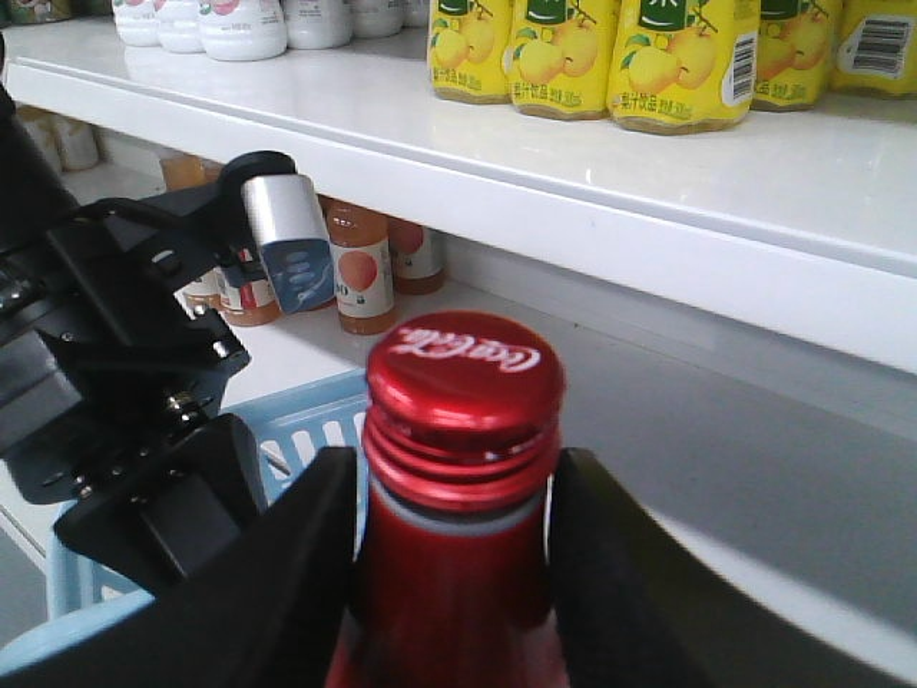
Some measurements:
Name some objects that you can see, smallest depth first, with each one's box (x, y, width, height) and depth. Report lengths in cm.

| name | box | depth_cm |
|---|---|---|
| yellow drink can | [609, 0, 152, 133] | 32.3 |
| yellow drink can | [752, 0, 89, 110] | 35.6 |
| yellow drink can | [504, 0, 115, 119] | 35.9 |
| blue plastic basket | [0, 370, 367, 305] | 37.5 |
| yellow drink can | [831, 0, 86, 97] | 38.6 |
| yellow drink can | [427, 0, 85, 103] | 39.3 |
| orange juice bottle | [327, 201, 68, 133] | 73.5 |
| orange juice bottle | [388, 218, 58, 77] | 82.1 |
| white plastic bottle | [52, 113, 48, 58] | 126.2 |

